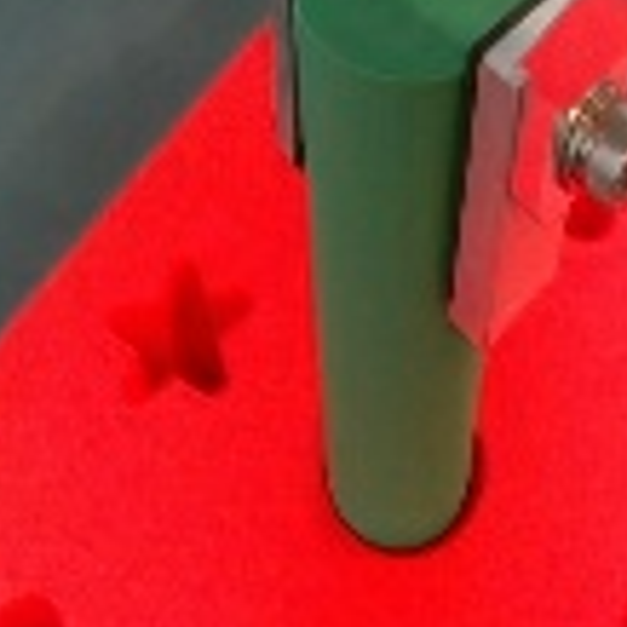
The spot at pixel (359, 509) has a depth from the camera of 18.3 cm.
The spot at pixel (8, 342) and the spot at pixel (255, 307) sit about 6.5 cm from each other.
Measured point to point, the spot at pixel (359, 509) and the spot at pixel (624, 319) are 7.8 cm apart.
